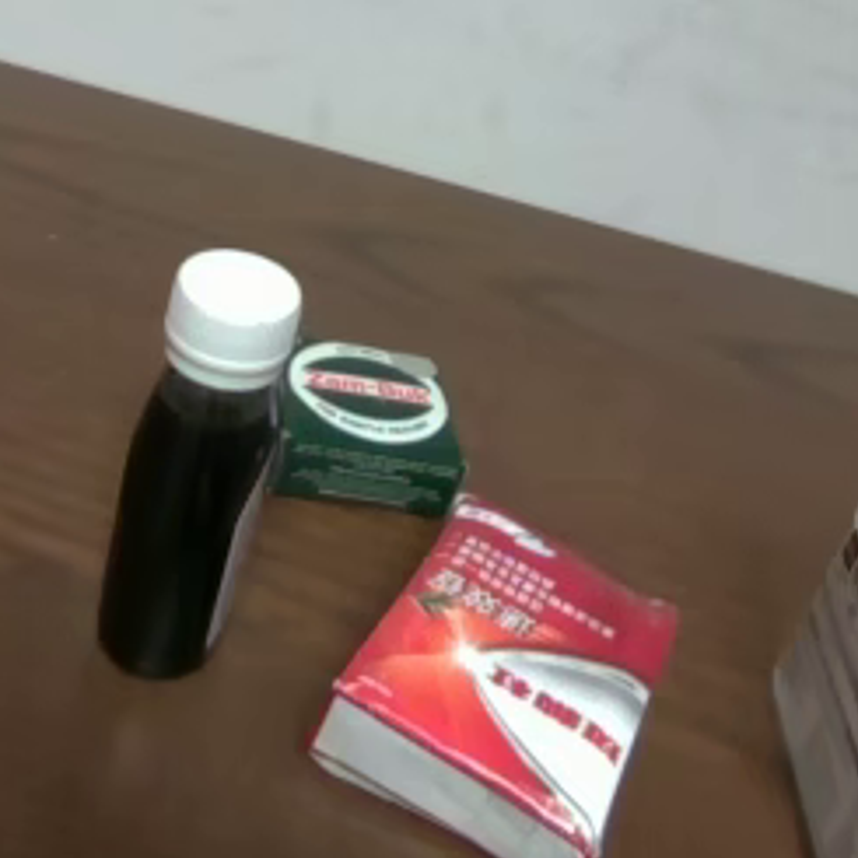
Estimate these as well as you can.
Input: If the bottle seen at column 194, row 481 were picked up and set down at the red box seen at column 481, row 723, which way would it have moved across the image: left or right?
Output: Right.
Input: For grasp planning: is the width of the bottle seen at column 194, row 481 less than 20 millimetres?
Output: No.
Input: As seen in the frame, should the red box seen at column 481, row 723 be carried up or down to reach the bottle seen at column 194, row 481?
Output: Up.
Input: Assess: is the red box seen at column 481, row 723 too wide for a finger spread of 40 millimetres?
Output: Yes.
